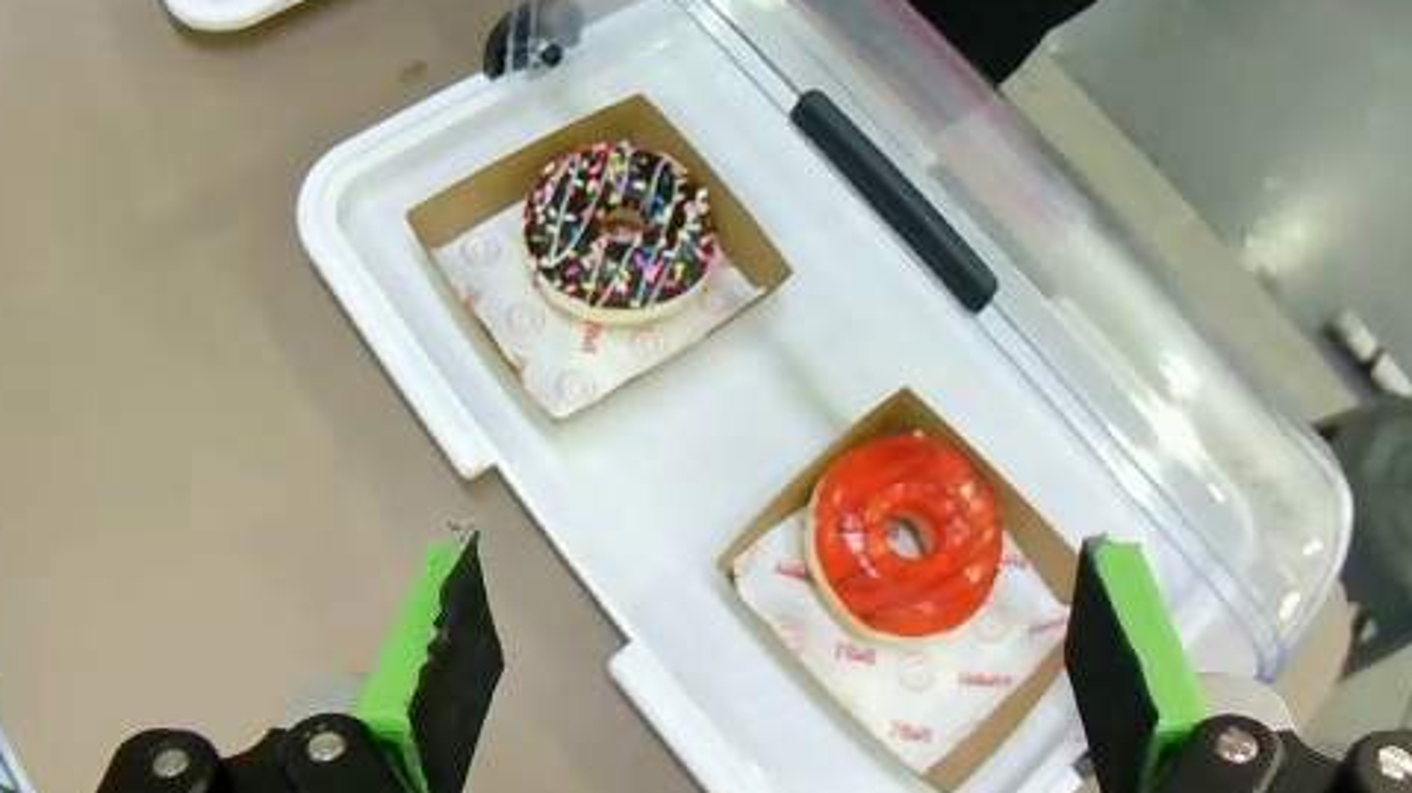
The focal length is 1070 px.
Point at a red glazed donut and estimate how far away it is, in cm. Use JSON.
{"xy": [906, 481], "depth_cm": 47.1}
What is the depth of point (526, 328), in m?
0.500
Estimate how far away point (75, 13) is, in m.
0.536
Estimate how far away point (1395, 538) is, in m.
1.169
